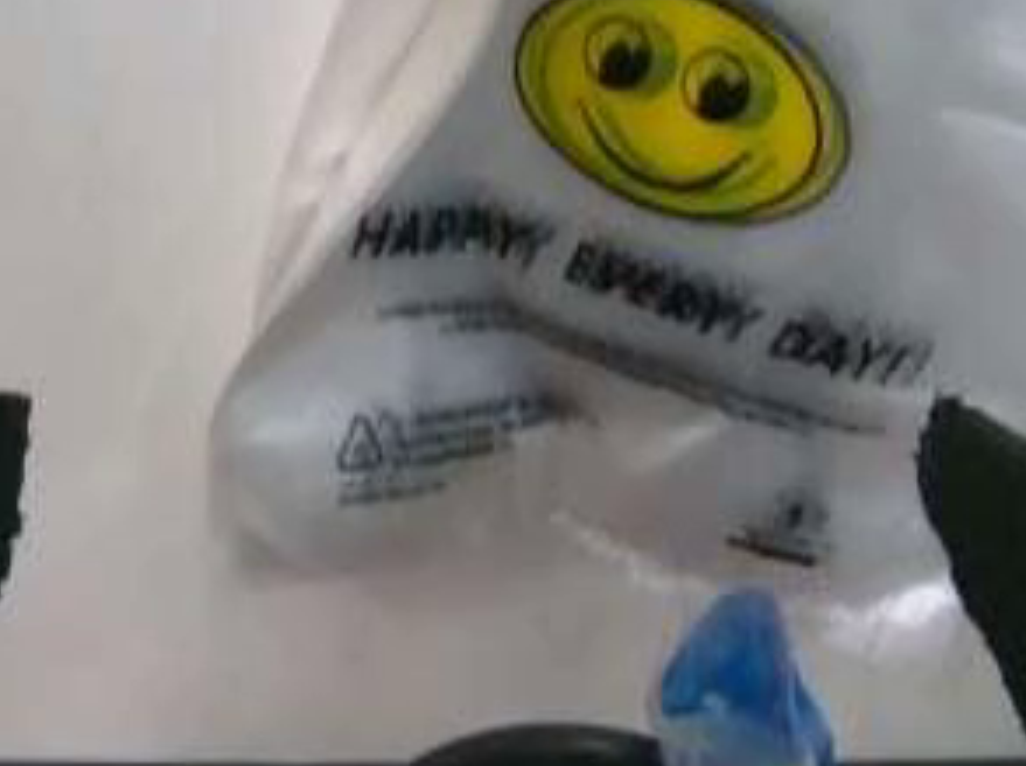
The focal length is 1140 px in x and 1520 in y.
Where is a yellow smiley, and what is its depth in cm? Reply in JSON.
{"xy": [656, 85], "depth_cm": 40.4}
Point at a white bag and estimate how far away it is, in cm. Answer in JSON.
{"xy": [744, 85], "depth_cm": 39.7}
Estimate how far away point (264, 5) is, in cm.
39.2
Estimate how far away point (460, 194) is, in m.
0.426
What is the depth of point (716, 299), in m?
0.429
